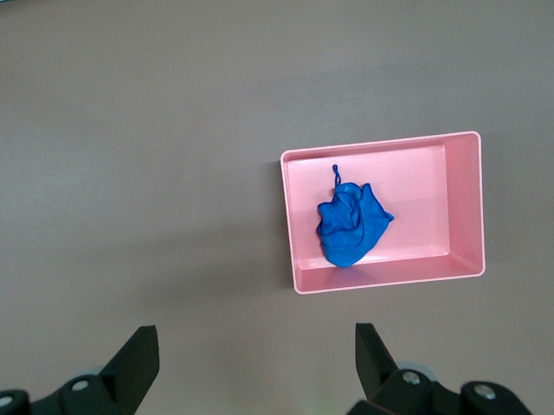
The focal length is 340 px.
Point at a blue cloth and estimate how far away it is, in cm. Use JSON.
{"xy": [355, 220], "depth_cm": 61.4}
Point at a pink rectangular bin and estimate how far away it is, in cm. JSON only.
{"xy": [424, 179], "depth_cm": 63.5}
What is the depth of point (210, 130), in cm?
62.9
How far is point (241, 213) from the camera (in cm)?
65.0
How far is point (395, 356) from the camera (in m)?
0.68
